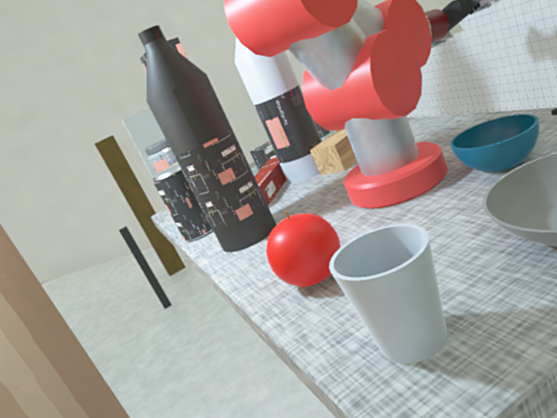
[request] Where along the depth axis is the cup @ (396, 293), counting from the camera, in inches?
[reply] 11.7
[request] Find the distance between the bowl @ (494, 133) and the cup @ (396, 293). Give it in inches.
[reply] 15.0
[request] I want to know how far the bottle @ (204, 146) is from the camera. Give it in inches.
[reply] 24.3
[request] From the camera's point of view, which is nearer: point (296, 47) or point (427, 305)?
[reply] point (427, 305)
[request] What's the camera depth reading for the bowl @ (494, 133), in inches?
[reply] 23.2
